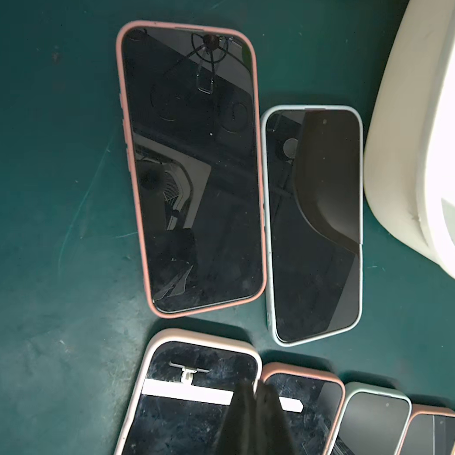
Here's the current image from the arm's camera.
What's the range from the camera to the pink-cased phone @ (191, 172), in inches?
6.6 in
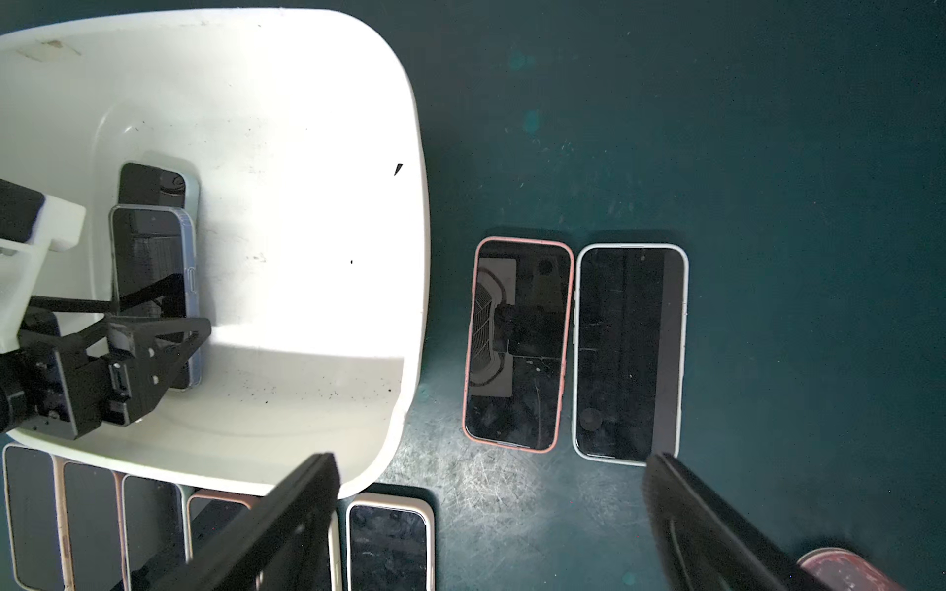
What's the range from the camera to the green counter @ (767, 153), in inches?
9.1 in
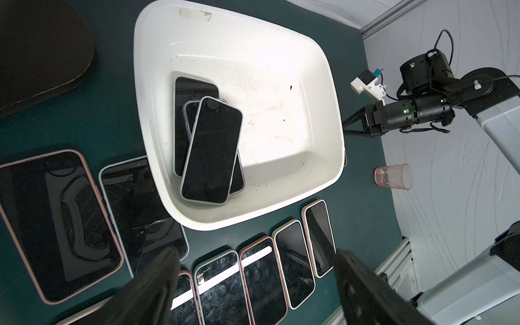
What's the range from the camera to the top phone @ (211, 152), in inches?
10.4 in
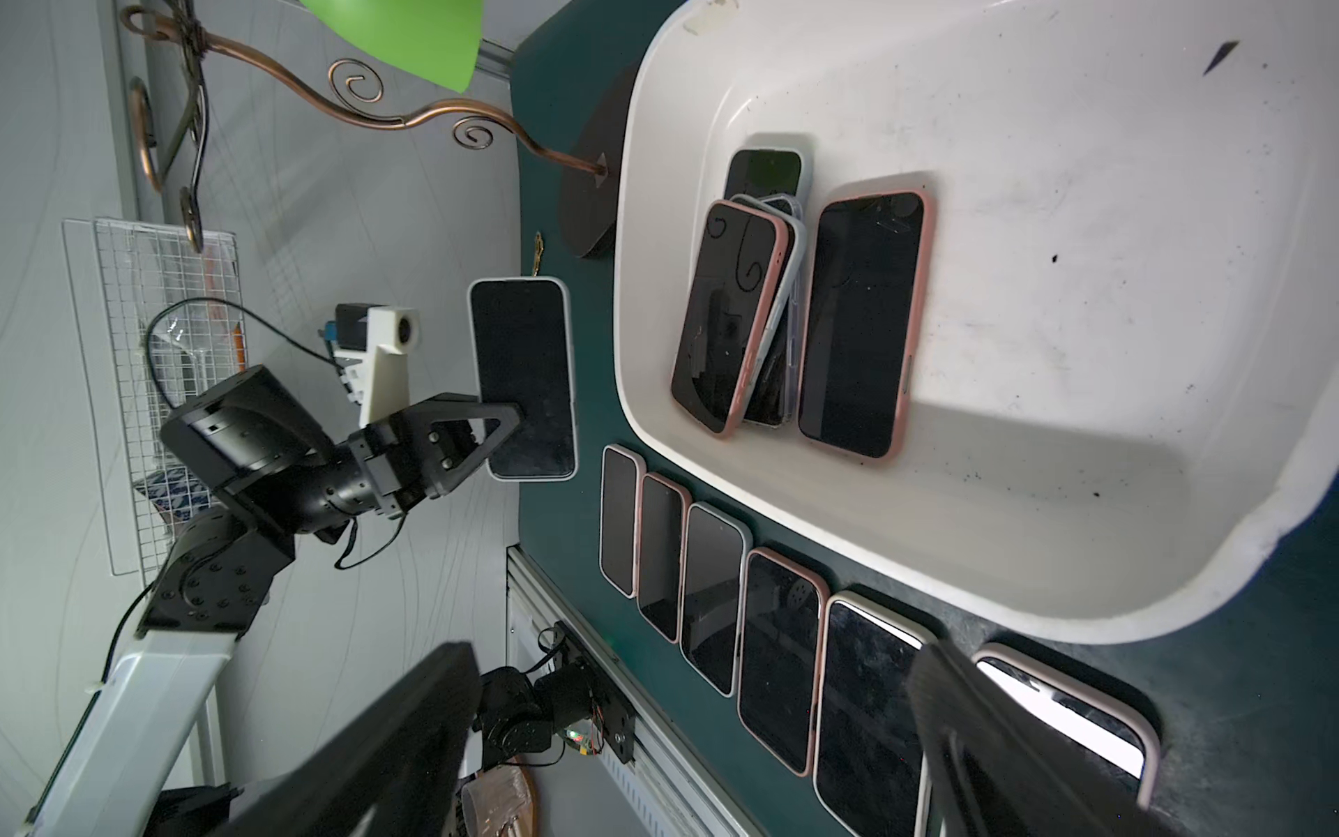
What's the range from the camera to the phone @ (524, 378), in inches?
13.8 in
